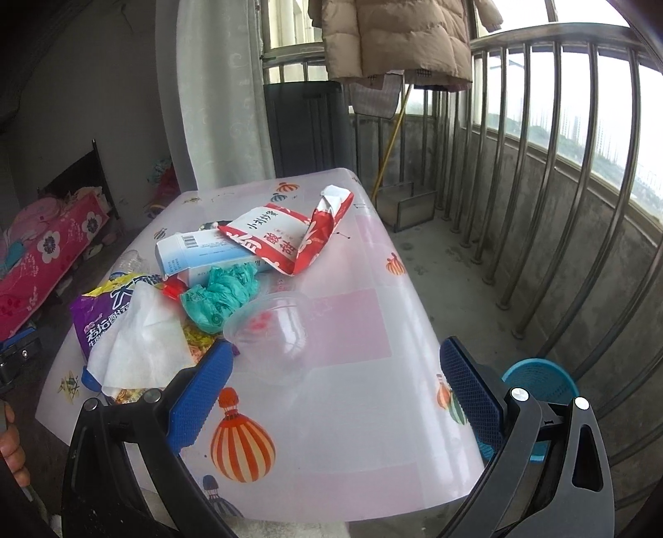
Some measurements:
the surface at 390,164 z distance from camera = 161.4 cm
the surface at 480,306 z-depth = 88.1 cm
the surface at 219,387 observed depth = 8.9 cm
